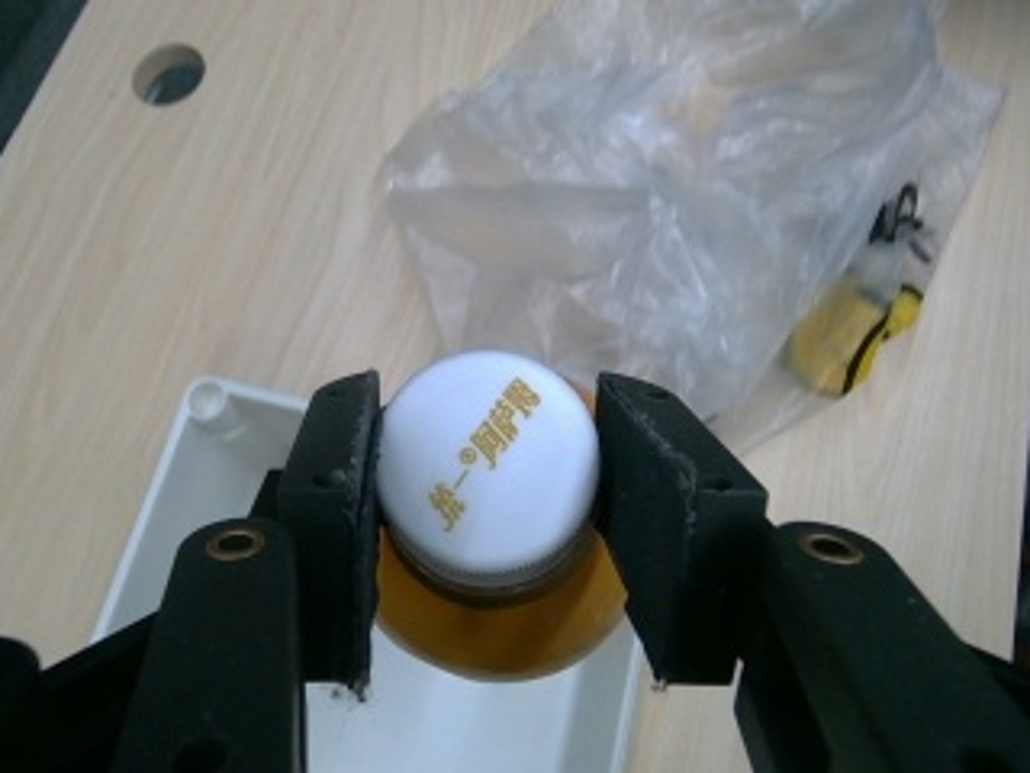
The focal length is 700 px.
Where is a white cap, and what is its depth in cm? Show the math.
Position in the image: (487, 468)
Opposite edges: (487, 352), (487, 591)
Apparent size = 591 − 352 = 239 px
True size ≈ 3.2 cm
Distance from the camera = focal length × true size ÷ apparent size = 700 × 3.2 ÷ 239 = 9.4 cm
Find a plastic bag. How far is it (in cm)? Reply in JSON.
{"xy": [642, 194], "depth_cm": 29.1}
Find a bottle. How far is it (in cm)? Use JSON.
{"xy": [500, 587], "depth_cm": 9.4}
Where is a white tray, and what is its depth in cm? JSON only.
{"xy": [439, 723], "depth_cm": 32.2}
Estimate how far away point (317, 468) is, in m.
0.078
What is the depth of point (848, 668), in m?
0.054
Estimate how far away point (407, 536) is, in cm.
9.1
